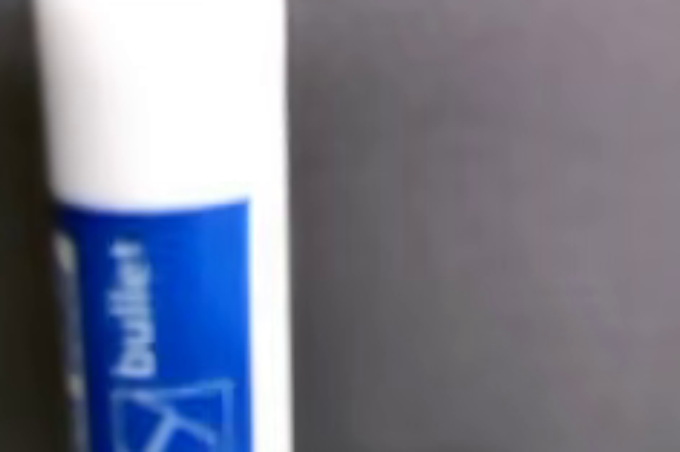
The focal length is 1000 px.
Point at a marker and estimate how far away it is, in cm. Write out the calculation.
Location: (162, 50)
Endpoints: (68, 360), (290, 356)
Apparent size = √((290 − 68)² + (360 − 356)²) = 222 px
Real size ≈ 1.7 cm
Distance from the camera = focal length × real size / apparent size = 1000 × 1.7 / 222 = 7.7 cm
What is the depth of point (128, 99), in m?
0.07
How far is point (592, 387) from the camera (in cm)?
10.0
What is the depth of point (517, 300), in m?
0.10
